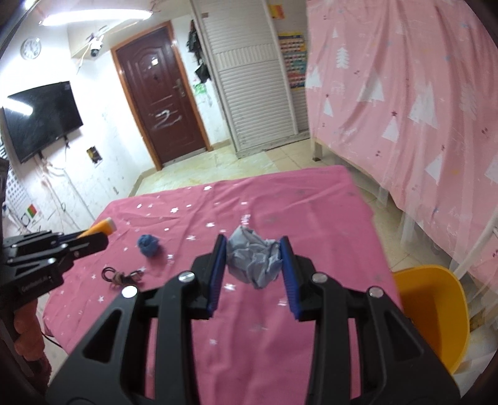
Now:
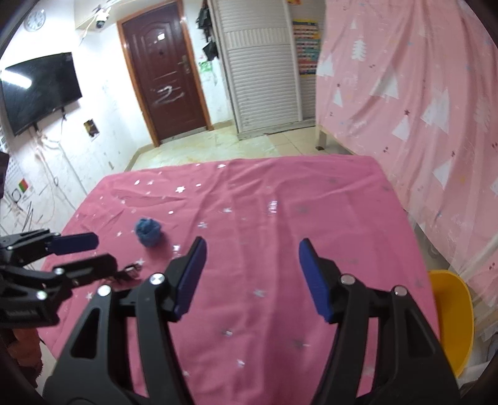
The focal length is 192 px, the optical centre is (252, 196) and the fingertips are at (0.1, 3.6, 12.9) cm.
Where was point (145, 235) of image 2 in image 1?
[145, 248]
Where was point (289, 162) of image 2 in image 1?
[264, 180]
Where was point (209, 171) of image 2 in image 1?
[198, 193]
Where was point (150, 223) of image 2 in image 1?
[149, 238]
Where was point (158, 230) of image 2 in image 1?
[156, 243]
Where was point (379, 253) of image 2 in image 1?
[338, 253]
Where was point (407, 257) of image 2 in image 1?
[368, 256]
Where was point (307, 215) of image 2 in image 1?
[275, 224]
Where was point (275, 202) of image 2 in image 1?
[248, 215]
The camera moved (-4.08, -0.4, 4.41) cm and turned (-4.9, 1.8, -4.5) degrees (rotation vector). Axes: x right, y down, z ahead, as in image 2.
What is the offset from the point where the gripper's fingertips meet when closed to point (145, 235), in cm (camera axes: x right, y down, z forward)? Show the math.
Same point in image 1: (145, 248)
Lens distortion: too large to triangulate
Estimated depth ~ 18.2 cm
Right of the camera ~ -11.6 cm
Down from the camera ~ 4.2 cm
Offset = (right, down, depth) - fingertips = (-11.6, 4.2, 18.2) - (0.1, 3.6, 12.9) = (-11.7, 0.6, 5.3) cm
Between the fingers? no
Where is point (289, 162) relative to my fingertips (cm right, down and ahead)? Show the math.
Same point in image 1: (264, 180)
Lens distortion: small
Without the rotation = (264, 180) rotated by (4.9, -1.8, 4.5) degrees = (260, 164)
Disparity in x = 260 - 289 = -29 px
Pixels from centre = 260 - 252 = 8 px
Depth = (focal length * move right - pixels from centre * move ahead) / disparity = (192 * (-4.08) - 8 * 4.41) / (-29) = (-783.36 - 35.28) / (-29) = -818.64 / (-29) = 28.2 cm
Right of the camera = (x - centre x) * depth / focal length = (289 - 252) * 28.2 / 192 = 5.4 cm
Down from the camera = (y - centre y) * depth / focal length = (162 - 196) * 28.2 / 192 = -5.0 cm
Offset = (right, down, depth) - fingertips = (5.4, -5.0, 28.2) - (0.1, 3.6, 12.9) = (5.3, -8.6, 15.3) cm
Between the fingers? no
